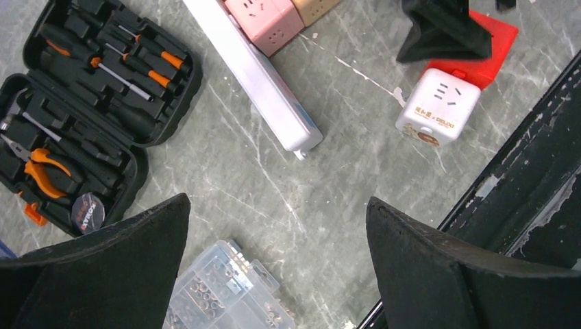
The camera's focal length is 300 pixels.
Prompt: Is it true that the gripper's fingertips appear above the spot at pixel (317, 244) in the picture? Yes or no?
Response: Yes.

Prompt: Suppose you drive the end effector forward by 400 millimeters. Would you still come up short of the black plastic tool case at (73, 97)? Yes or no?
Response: No.

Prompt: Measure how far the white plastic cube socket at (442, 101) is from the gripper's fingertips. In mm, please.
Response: Approximately 223 millimeters.

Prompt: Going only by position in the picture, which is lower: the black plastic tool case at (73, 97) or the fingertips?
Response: The fingertips are lower in the picture.

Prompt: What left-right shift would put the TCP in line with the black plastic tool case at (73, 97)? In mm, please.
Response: Probably 293 millimeters left.

